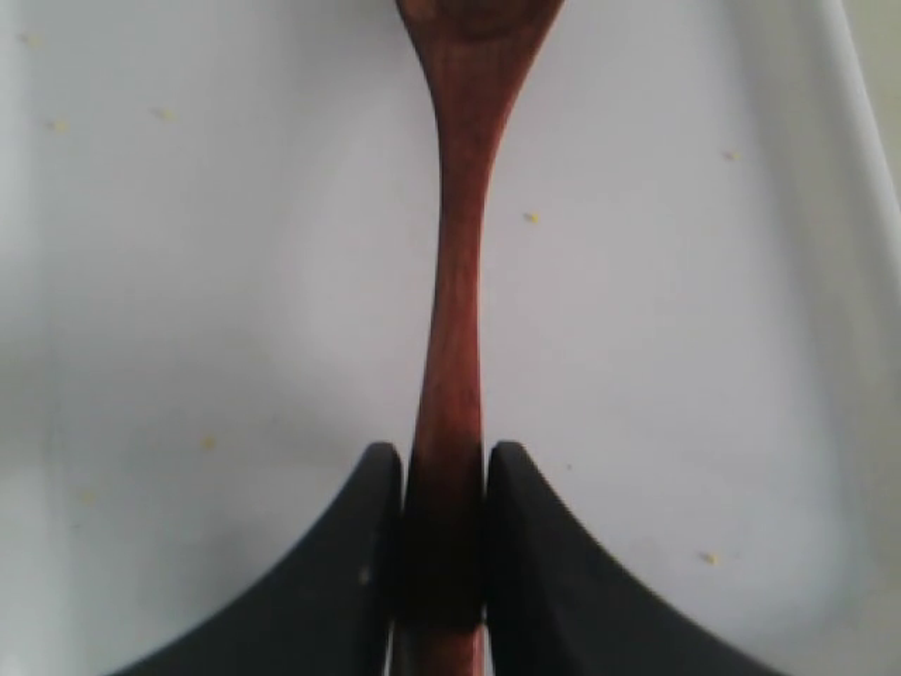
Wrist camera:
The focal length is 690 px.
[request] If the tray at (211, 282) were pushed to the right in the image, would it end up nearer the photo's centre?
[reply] yes
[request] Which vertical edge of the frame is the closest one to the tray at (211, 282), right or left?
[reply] left
